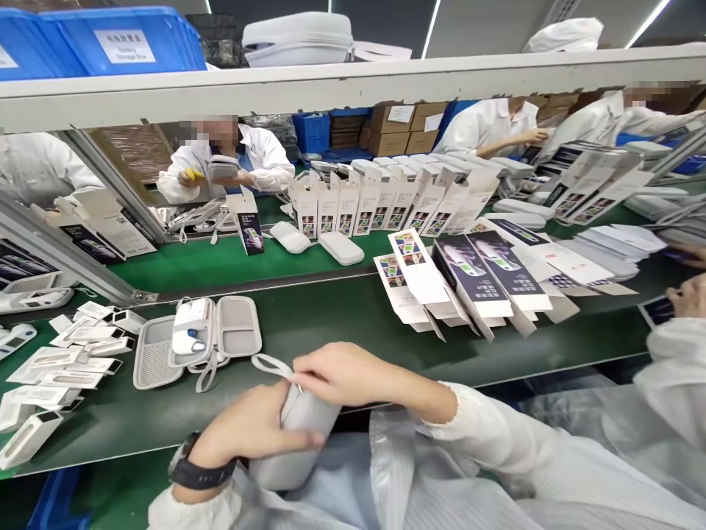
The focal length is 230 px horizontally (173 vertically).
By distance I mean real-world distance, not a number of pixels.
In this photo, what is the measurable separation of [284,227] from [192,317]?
0.43m

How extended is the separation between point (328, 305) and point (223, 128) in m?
0.85

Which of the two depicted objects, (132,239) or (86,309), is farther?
(132,239)

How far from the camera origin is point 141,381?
1.117ft

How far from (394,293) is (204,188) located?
968 mm

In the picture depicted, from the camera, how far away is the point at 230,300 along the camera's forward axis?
0.48 meters

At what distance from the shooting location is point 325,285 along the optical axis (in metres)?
0.58

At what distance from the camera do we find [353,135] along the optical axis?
9.757 ft

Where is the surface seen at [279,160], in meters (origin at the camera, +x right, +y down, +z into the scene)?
(-0.283, -0.536, 0.848)

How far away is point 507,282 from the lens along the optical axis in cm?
45.5

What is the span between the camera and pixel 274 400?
293mm

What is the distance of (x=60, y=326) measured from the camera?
0.38 meters

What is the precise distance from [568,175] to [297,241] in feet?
3.12

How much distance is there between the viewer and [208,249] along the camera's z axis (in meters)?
0.71

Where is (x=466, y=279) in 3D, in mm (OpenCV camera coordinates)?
(193, 34, 447)

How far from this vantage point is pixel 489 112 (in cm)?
106.6

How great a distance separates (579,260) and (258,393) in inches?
26.61

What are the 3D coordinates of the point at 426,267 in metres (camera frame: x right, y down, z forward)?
(0.131, 0.006, 0.457)

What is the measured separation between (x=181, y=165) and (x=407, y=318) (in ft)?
3.21
